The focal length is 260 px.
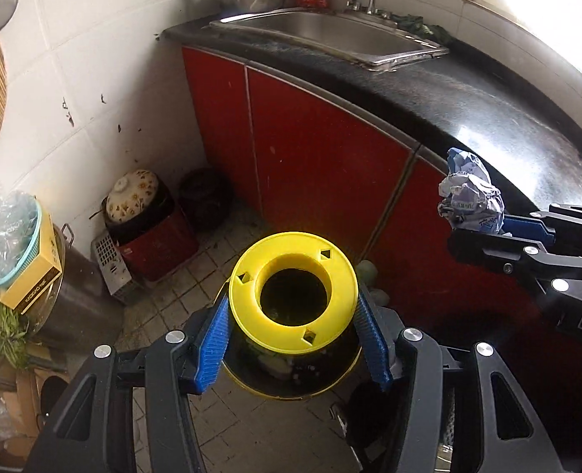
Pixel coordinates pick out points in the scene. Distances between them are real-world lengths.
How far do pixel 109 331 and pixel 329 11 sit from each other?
1.339 metres

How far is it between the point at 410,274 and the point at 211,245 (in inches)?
31.08

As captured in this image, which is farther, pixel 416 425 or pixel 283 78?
pixel 283 78

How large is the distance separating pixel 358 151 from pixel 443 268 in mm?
246

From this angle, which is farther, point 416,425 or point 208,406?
point 208,406

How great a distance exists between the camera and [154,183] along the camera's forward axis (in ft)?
2.493

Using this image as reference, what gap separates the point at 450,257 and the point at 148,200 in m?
0.815

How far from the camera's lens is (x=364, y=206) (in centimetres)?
45.7

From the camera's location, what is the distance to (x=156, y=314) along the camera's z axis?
0.852 metres

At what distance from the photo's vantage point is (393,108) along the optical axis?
243mm

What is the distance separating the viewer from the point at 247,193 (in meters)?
0.910

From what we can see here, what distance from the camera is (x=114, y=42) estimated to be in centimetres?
44.3

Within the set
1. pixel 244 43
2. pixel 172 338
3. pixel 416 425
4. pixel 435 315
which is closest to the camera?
pixel 416 425

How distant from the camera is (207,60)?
1.771 feet

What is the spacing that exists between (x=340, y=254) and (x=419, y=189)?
28.2 cm

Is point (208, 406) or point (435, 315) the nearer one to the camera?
point (435, 315)

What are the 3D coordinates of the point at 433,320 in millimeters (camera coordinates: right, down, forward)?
(312, 188, 481)

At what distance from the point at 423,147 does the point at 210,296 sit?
0.848m

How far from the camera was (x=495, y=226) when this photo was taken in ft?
0.335

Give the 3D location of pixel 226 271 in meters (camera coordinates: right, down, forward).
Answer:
(-0.248, 0.138, 0.960)

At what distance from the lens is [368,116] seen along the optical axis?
0.323 m

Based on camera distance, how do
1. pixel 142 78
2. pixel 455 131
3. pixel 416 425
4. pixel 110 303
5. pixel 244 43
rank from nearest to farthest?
pixel 416 425, pixel 455 131, pixel 244 43, pixel 142 78, pixel 110 303

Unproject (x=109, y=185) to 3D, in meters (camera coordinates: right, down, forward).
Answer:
(-0.683, -0.181, 0.771)
